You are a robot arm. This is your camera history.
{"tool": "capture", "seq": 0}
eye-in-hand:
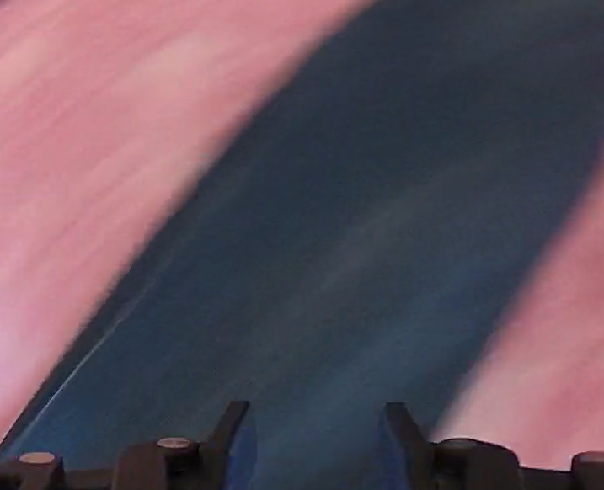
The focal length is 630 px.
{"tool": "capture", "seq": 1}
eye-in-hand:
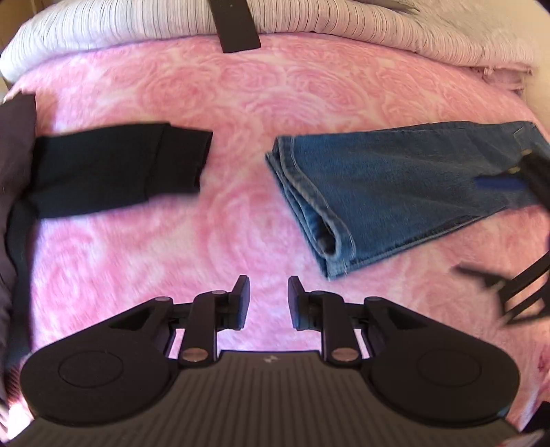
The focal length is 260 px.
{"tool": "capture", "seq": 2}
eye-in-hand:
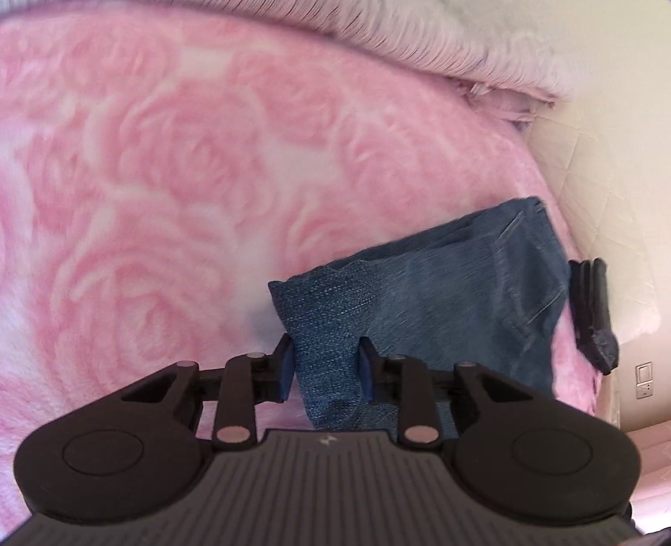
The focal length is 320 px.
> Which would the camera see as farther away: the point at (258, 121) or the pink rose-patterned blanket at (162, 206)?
The point at (258, 121)
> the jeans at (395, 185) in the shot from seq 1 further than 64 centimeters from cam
No
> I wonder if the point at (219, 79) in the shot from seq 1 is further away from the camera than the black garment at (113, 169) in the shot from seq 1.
Yes
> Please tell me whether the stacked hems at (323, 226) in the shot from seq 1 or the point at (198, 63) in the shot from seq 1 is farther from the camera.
The point at (198, 63) in the shot from seq 1
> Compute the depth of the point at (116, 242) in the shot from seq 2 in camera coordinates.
13.9 centimeters
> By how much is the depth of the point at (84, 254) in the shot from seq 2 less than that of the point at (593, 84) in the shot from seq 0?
24.7 centimeters
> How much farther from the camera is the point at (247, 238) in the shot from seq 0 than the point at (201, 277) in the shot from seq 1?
12.6 centimeters
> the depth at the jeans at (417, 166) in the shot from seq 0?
34.8 centimeters
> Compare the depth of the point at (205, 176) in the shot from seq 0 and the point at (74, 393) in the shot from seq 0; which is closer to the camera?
The point at (74, 393) in the shot from seq 0
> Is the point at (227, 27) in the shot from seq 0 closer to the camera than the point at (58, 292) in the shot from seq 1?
No
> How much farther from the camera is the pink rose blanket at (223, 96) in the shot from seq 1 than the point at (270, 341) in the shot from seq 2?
15.2 centimeters
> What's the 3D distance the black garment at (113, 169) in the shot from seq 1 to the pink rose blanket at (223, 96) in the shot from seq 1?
18.7 centimeters
